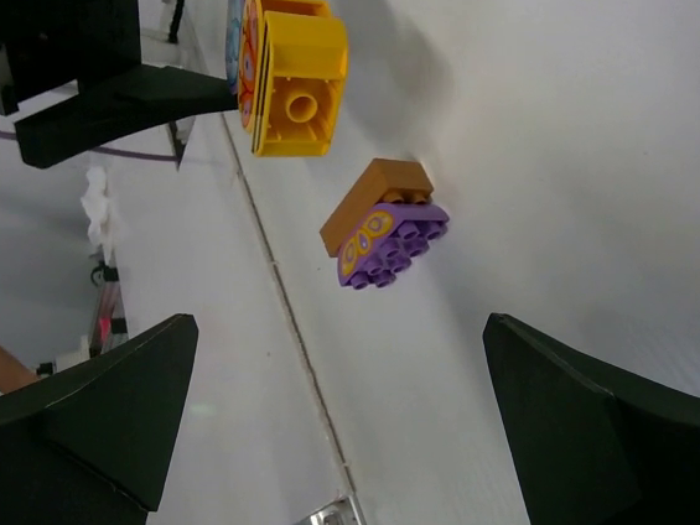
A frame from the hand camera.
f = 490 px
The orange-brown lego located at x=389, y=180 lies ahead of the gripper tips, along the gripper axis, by 10.2 centimeters.
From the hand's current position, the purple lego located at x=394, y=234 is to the right.
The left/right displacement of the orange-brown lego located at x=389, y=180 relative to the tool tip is 2.4 centimeters right.
